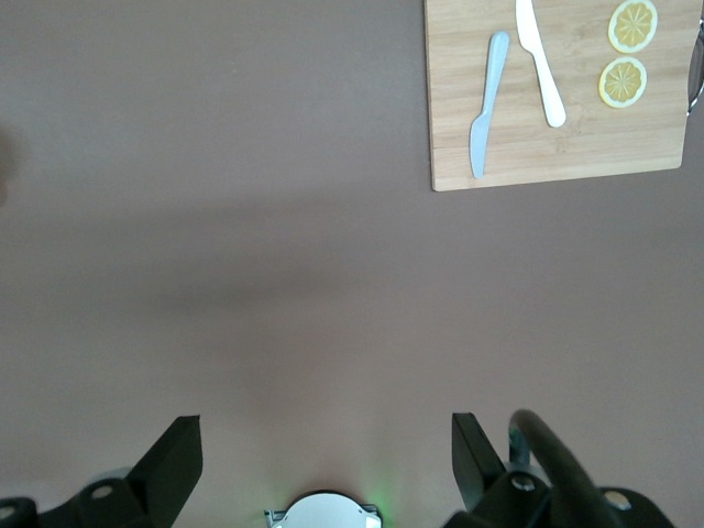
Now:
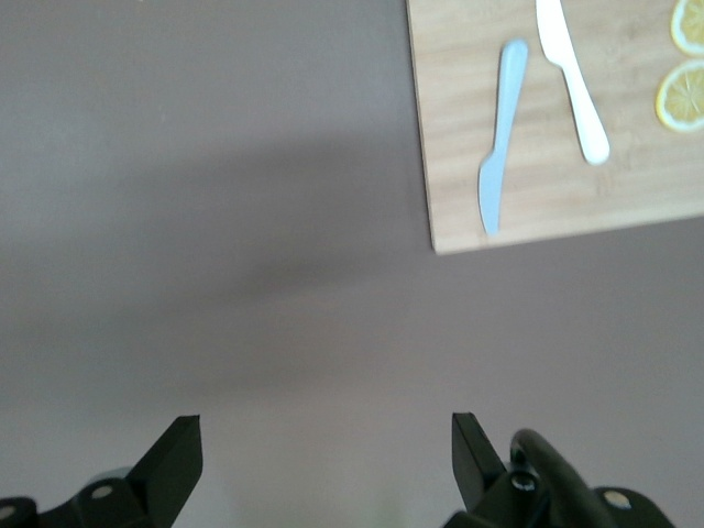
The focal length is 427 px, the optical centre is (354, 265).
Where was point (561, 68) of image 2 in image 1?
[532, 54]
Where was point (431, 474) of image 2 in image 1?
[422, 386]
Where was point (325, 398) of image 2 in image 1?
[339, 312]
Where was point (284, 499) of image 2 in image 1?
[297, 406]
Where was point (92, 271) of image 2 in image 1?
[161, 191]
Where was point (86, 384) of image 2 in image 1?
[141, 291]
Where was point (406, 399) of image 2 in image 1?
[405, 316]
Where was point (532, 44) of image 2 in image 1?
[512, 35]
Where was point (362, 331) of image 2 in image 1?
[374, 254]
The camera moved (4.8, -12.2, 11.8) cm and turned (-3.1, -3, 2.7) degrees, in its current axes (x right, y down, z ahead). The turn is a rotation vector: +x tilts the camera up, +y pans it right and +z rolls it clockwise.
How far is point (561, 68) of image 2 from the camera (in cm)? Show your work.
Match in image 1: (532, 54)
Lens distortion: small
Without the rotation = (532, 54) rotated by (3.1, 3, -2.7) degrees = (553, 10)
Disparity in y = 10 - 68 = -58 px
Pixels from centre = 10 - 265 = -255 px
Depth = (focal length * move down - pixels from centre * move ahead) / disparity = (427 * (-12.2) - (-255) * 11.8) / (-58) = (-5209.4 - (-3009)) / (-58) = -2200.4 / (-58) = 37.9 cm
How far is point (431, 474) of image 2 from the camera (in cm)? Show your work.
Match in image 1: (422, 386)
Lens distortion: small
Without the rotation = (422, 386) rotated by (3.1, 3, -2.7) degrees = (449, 359)
Disparity in y = 359 - 474 = -115 px
Pixels from centre = 359 - 265 = 94 px
Depth = (focal length * move down - pixels from centre * move ahead) / disparity = (427 * (-12.2) - 94 * 11.8) / (-115) = (-5209.4 - 1109.2) / (-115) = -6318.6 / (-115) = 54.9 cm
